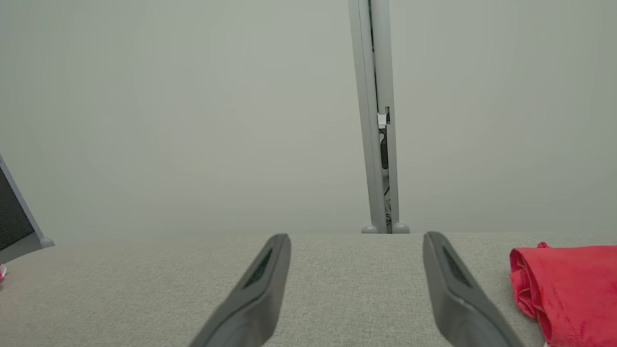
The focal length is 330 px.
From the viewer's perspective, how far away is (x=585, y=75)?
1.761ft

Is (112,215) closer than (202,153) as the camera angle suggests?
No

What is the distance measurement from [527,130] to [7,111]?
1196mm

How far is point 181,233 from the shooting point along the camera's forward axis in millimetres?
886

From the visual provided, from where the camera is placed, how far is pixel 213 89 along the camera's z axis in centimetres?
74.1

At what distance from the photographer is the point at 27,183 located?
3.183 ft

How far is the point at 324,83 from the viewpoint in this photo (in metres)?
0.67

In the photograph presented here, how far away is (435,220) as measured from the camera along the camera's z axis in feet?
2.31

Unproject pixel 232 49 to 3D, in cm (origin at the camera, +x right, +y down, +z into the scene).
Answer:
(-14.5, -24.1, 70.3)

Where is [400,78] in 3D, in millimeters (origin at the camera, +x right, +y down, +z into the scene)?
(175, -181, 638)

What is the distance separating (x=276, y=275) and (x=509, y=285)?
29.0 cm

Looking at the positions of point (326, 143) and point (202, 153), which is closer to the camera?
point (326, 143)

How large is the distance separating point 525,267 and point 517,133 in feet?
1.43

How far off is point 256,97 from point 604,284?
2.130 feet

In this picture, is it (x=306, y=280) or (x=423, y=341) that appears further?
(x=306, y=280)

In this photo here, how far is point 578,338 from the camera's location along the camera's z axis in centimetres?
18.7

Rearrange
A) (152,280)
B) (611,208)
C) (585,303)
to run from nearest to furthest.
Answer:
(585,303) → (152,280) → (611,208)

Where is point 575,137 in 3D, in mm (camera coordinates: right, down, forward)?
(499, -73, 568)

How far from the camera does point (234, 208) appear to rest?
0.82 m

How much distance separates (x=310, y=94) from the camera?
0.69m

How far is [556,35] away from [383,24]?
29.8 centimetres

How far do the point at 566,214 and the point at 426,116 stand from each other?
35.9cm

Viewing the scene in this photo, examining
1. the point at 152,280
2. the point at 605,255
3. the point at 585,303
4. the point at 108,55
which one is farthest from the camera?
the point at 108,55
